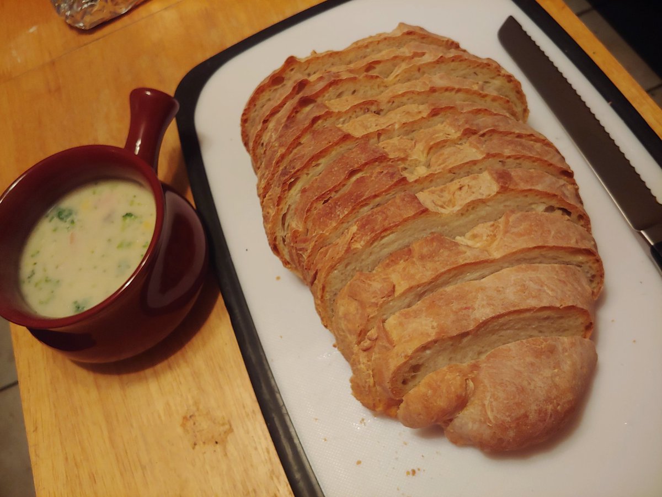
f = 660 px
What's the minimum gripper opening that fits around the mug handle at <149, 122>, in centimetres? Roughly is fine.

3 centimetres

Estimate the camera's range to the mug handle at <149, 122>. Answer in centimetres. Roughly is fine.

46 centimetres

